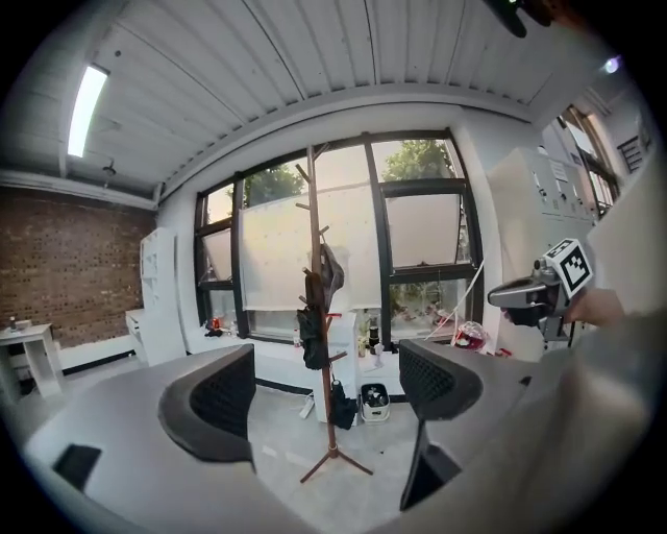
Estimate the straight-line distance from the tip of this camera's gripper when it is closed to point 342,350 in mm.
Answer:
896

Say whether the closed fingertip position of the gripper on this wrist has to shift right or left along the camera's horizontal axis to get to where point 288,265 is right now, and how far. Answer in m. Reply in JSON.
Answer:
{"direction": "left", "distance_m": 0.476}

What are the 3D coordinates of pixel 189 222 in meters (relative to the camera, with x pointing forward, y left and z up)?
(1.876, 2.179, 0.683)

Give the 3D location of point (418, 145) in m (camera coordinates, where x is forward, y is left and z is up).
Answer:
(1.314, -0.932, 1.310)

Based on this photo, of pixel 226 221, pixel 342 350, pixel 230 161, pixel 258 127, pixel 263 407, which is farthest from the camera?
pixel 226 221

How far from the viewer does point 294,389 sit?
128.3 cm

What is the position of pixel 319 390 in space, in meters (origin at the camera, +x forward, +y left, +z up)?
(0.952, 0.086, -0.881)

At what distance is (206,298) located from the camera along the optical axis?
2.06m

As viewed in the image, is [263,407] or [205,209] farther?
[205,209]

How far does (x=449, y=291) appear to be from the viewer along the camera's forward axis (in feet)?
4.69

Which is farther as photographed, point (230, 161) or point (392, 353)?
point (230, 161)

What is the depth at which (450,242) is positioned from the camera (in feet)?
4.45

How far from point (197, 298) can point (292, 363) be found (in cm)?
185.1

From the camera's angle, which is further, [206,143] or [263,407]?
[206,143]

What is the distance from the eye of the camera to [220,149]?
1.39 metres

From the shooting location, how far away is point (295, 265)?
164.0 centimetres

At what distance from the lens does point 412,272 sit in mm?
1308

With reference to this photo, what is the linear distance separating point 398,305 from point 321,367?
1.23 meters

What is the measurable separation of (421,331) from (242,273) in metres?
2.17

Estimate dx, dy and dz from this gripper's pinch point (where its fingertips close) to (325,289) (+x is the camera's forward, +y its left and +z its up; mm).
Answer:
(450, 29, -27)

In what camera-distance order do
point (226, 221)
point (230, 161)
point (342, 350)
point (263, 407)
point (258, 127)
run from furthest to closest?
point (226, 221)
point (230, 161)
point (258, 127)
point (263, 407)
point (342, 350)

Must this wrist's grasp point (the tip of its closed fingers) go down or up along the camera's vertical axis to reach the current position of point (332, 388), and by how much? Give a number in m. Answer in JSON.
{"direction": "down", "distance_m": 0.435}

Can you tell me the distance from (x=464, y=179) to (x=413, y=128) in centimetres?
77.1

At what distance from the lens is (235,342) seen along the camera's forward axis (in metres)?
1.66

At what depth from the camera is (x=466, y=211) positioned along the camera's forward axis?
1177mm

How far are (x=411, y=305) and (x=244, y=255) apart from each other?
1.99 metres

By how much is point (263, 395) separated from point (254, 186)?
2.43 m
